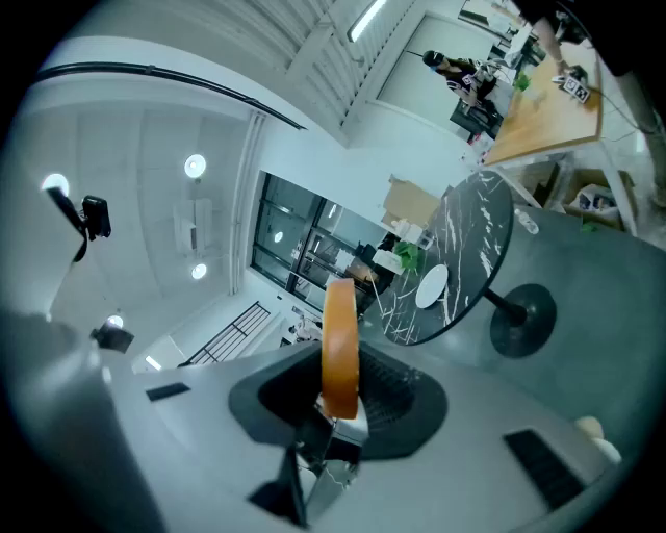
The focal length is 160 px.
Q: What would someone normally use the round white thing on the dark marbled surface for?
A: It looks like a plate, which is normally used for serving or holding food.
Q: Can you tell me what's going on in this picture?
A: A wide, tilted fisheye view of a bright indoor workspace shows an orange object at the gripper, a round dark marbled table with a white plate on it, and a wooden-topped table further back.
Q: Seen from the camera, which is farther off, point x=372, y=211 or the plate at x=432, y=286?
A: Point x=372, y=211
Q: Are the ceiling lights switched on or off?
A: The ceiling lights are switched on.
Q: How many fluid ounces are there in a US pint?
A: There are 16 US fluid ounces in a US pint.
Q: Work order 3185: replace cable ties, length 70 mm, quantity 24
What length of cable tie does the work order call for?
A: 70 mm
Q: Pick the nearer of point x=280, y=328 and point x=354, y=265.
A: Point x=354, y=265
